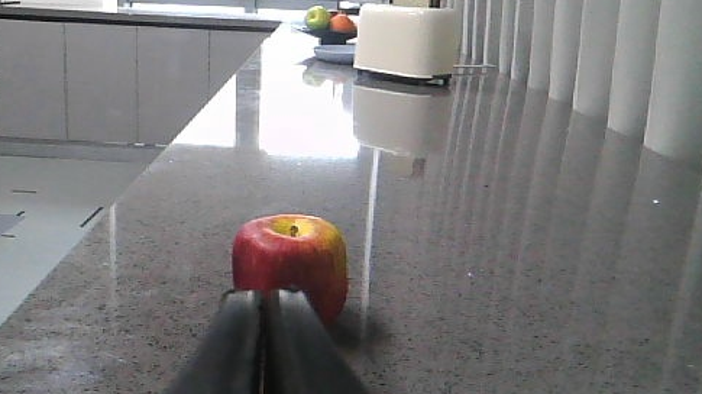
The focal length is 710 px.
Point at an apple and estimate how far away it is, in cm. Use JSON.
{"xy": [290, 258], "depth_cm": 41.2}
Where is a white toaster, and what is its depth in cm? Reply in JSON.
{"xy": [404, 42], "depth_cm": 160.1}
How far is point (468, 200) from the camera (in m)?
0.721
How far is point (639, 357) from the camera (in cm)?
42.2
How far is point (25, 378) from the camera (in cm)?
36.8
